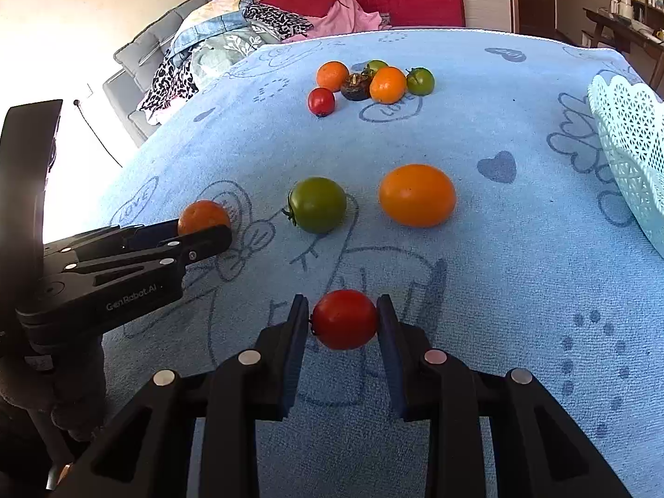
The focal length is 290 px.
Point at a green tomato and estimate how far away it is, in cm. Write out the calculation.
Position in the image: (318, 204)
Endpoints: (287, 205), (346, 205)
Span in pixels = 346 - 287 = 59 px
True span: about 3.6 cm
Distance = focal length * true span / span in pixels = 290 * 3.6 / 59 = 17.7 cm
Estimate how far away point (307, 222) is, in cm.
17.2
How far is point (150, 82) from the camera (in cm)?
128.4
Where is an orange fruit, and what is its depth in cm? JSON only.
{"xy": [416, 195], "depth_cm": 15.1}
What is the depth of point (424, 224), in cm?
15.9
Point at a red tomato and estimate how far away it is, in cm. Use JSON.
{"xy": [344, 319], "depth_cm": 10.9}
